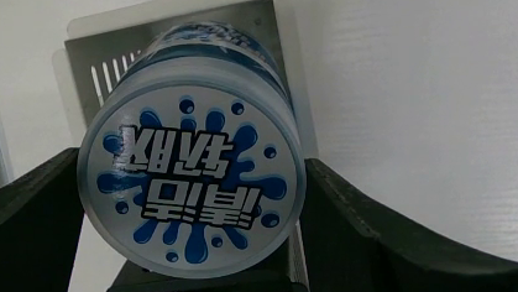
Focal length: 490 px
- measured depth of the round blue-white tin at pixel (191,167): 0.129 m.
